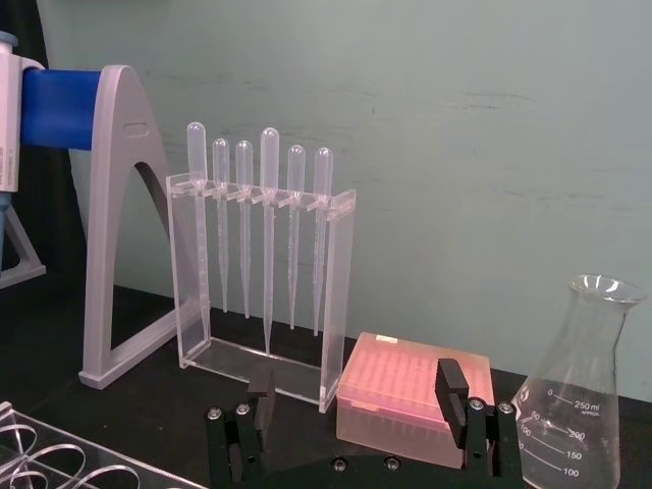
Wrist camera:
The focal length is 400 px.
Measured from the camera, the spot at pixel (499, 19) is 55.3 centimeters away.
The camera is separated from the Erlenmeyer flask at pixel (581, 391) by 25.8 centimeters.
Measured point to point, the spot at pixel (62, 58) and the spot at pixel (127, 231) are 37.7 centimeters apart.
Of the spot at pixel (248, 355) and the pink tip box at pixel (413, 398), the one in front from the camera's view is the pink tip box at pixel (413, 398).
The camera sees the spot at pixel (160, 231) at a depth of 87.9 centimeters.
